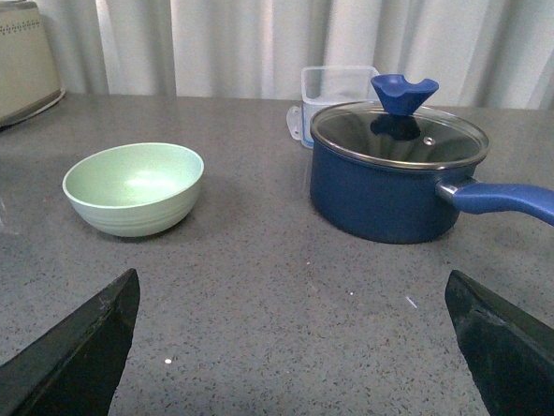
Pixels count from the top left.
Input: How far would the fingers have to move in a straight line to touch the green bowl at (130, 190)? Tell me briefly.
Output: About 14.2 in straight-line.
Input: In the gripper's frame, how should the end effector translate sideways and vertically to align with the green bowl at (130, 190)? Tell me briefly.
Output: Shift 6.0 in to the left and 5.5 in down.
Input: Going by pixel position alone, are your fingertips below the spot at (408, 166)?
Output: Yes.
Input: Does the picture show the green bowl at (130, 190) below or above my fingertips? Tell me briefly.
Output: In the picture, the green bowl at (130, 190) is above the fingertips.
